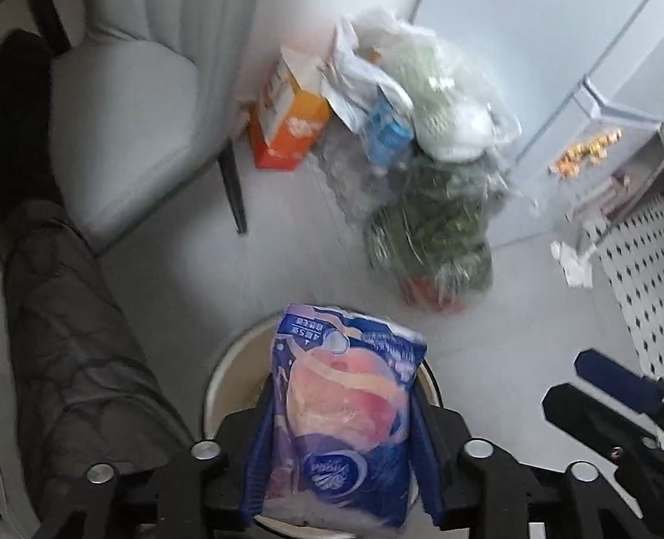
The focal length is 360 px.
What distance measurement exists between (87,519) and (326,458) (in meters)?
0.07

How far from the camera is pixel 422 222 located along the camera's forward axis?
0.71m

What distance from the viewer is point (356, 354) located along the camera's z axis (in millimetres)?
104

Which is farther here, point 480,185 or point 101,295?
point 480,185

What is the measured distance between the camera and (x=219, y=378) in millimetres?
324

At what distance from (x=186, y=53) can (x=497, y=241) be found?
88.6 cm

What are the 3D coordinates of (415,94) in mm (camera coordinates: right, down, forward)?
(151, -325, 601)

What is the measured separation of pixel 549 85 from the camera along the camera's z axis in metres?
0.51

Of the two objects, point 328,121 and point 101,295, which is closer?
point 101,295

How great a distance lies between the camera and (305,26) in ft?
2.47

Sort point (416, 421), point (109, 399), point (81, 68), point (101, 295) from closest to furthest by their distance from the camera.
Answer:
point (416, 421), point (109, 399), point (101, 295), point (81, 68)

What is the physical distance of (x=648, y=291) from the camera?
1.11m

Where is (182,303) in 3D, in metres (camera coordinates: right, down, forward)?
(-0.327, 0.072, 0.747)

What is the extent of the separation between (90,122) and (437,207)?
616 mm

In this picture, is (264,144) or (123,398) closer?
(123,398)

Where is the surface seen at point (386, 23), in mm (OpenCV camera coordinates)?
(108, -510, 620)

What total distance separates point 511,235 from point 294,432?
1.00 metres

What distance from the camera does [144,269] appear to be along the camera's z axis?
0.75 metres

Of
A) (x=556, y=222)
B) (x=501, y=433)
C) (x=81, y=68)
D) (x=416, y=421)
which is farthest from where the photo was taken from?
(x=556, y=222)

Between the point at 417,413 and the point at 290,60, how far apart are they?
87.0cm

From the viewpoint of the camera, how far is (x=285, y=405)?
3.85 inches

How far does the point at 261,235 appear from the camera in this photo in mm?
863

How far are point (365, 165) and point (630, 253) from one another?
4.192ft
